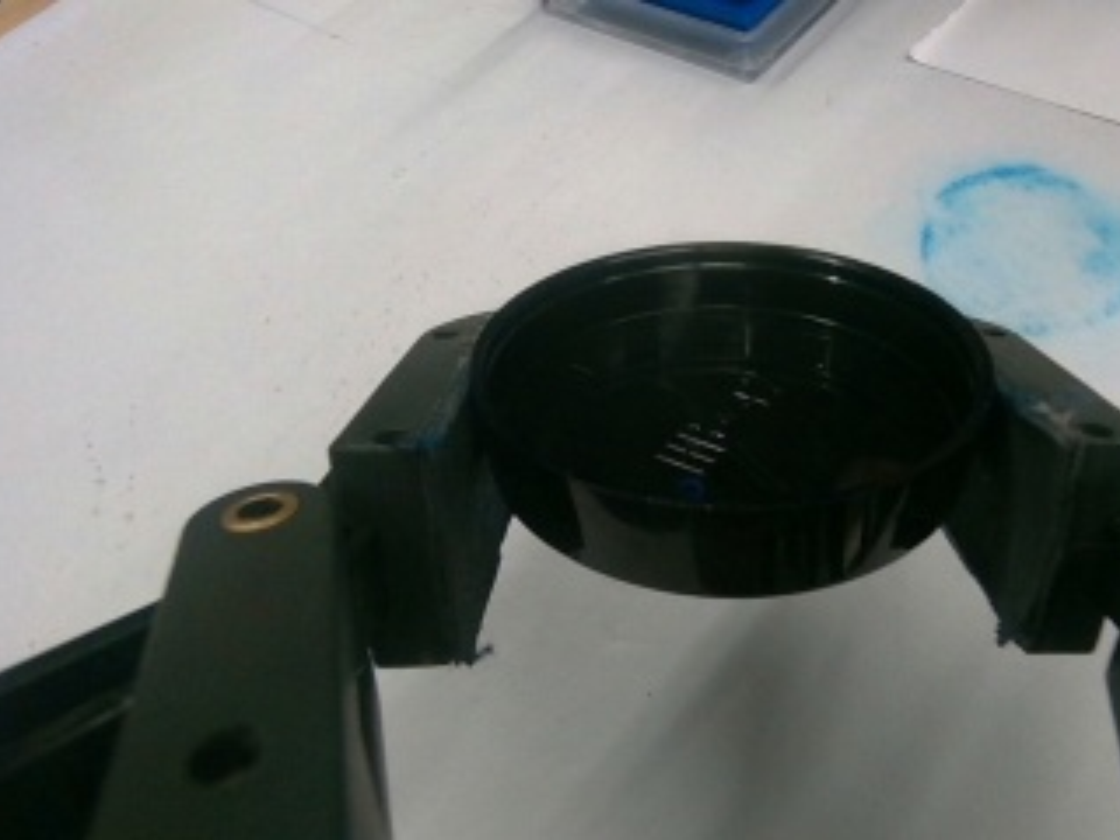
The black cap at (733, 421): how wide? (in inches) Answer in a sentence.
For the black cap at (733, 421), the width is 2.2in.
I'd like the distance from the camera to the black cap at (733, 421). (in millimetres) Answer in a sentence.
In camera coordinates, the black cap at (733, 421) has a depth of 102mm.
